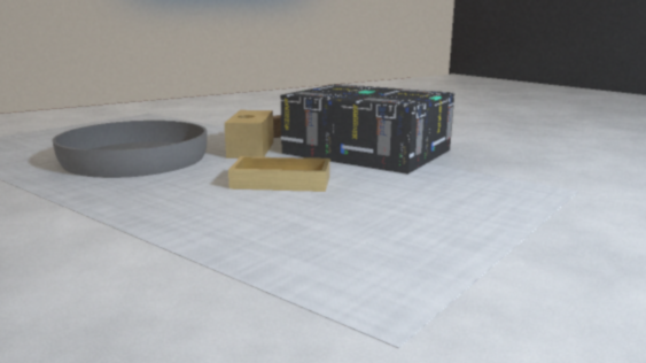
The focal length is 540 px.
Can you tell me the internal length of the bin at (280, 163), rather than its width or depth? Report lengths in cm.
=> 6.1 cm
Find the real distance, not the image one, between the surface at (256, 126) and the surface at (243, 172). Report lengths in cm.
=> 8.5 cm
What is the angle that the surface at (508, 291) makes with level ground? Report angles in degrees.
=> 0°
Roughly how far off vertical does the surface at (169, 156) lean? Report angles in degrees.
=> 7°
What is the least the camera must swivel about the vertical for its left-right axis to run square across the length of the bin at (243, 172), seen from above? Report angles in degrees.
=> 85°
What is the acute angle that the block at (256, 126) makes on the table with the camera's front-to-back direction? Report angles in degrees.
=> 3°
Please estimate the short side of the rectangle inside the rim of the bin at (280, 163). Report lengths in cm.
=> 3.0 cm
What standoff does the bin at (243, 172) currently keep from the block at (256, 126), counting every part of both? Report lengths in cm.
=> 4.7 cm
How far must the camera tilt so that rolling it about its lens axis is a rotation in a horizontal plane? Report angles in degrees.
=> 73°
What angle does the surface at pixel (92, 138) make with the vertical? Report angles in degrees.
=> 10°
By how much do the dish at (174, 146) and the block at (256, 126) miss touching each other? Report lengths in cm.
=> 1.6 cm
